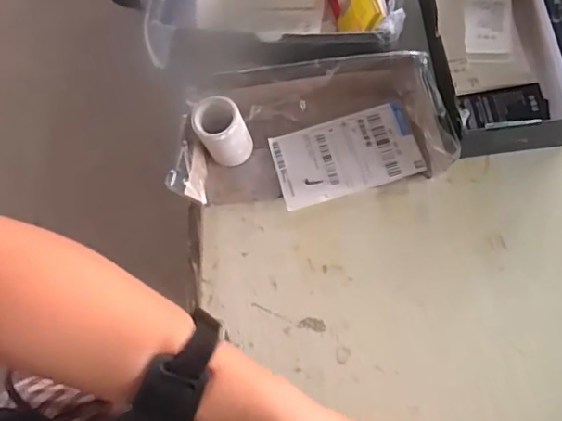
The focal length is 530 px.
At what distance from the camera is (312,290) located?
464mm

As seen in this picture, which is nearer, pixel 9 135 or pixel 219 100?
pixel 219 100

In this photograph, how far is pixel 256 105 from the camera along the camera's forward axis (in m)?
0.510

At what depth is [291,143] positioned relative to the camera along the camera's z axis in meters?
0.503

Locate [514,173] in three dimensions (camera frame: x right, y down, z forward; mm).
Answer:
(211, -33, 464)

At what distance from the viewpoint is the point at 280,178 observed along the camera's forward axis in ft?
1.619

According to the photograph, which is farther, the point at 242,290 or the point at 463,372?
the point at 242,290

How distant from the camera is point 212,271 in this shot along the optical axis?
488 mm

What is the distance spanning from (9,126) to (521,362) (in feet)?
6.592

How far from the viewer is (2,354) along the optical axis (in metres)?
0.319

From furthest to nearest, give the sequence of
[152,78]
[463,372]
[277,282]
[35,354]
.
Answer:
[152,78]
[277,282]
[463,372]
[35,354]

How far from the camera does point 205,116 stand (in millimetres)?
461

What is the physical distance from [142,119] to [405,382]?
162.9 cm

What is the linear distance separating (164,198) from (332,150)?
4.660 ft

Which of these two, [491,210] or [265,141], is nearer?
[491,210]

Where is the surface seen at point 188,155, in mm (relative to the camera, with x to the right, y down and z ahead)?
(-79, -48, 470)

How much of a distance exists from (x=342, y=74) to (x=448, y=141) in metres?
0.117

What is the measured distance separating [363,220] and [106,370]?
0.243m

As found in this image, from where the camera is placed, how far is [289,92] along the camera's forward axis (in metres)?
0.494

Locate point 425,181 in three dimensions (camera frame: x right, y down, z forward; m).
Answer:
(0.131, -0.026, 0.473)

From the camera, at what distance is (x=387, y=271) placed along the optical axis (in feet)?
1.500

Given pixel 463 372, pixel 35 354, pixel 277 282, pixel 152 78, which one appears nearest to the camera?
pixel 35 354

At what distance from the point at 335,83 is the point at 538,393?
1.025 ft
